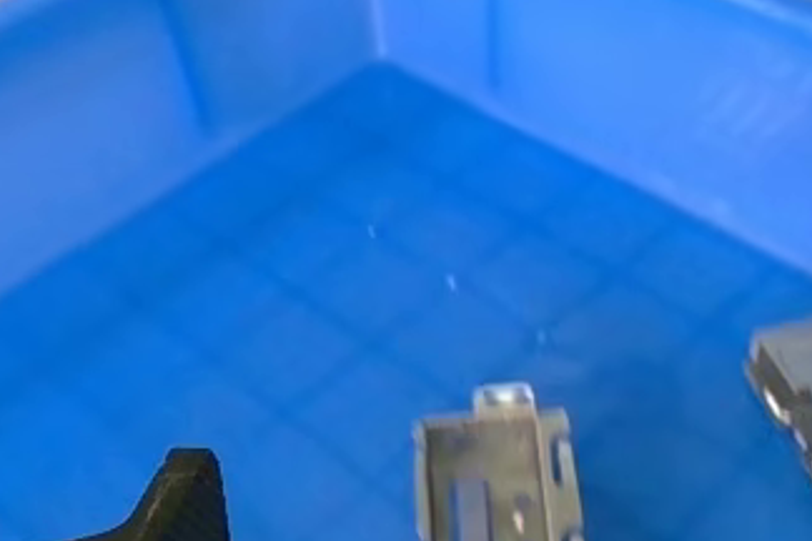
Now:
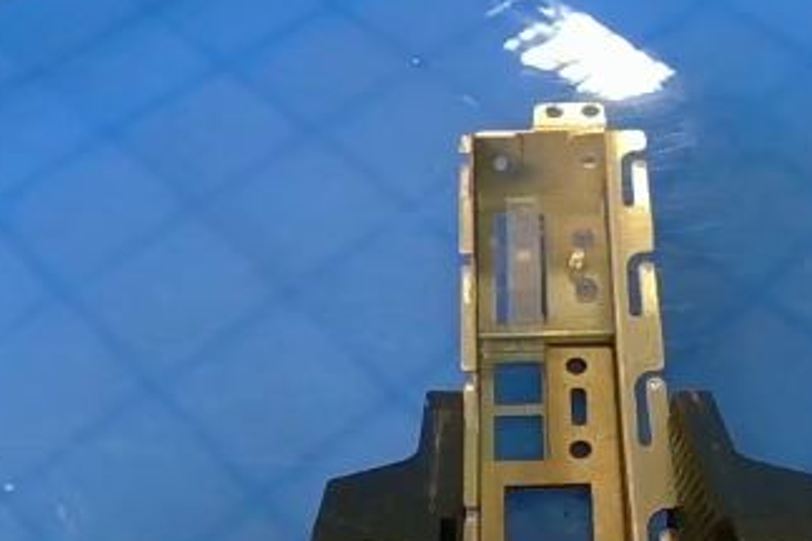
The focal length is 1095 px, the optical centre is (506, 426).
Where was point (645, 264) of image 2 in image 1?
[575, 538]
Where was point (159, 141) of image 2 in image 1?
[149, 427]
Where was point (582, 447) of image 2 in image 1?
out of view
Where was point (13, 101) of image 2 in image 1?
[18, 394]
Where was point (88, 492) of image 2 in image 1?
out of view
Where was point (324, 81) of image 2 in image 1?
[291, 364]
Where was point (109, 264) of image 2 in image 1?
out of view
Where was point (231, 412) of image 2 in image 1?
out of view
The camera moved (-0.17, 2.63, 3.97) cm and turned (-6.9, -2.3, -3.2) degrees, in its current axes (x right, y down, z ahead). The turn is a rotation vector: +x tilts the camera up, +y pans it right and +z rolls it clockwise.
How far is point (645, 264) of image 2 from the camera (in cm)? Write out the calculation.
Same point in image 1: (575, 538)
Lens distortion: small
With the camera's turn undone = (575, 538) rotated by (6.9, 2.3, 3.2) degrees = (616, 411)
Parallax in y = 411 − 264 = 147 px
Pixels from centre = 411 − 426 = -15 px
Depth = (focal length × move down − pixels from centre × move ahead) ÷ parallax = (1095 × 2.63 − (-15) × 3.97) ÷ 147 = (2879.85 − (-59.55)) ÷ 147 = 2939.4 ÷ 147 = 20.0 cm
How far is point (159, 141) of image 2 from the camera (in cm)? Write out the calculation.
Same point in image 1: (149, 427)
Lens distortion: small
With the camera's turn undone = (149, 427) rotated by (6.9, 2.3, 3.2) degrees = (199, 277)
Parallax in y = 277 − 141 = 136 px
Pixels from centre = 277 − 426 = -149 px
Depth = (focal length × move down − pixels from centre × move ahead) ÷ parallax = (1095 × 2.63 − (-149) × 3.97) ÷ 136 = (2879.85 − (-591.53)) ÷ 136 = 3471.38 ÷ 136 = 25.5 cm
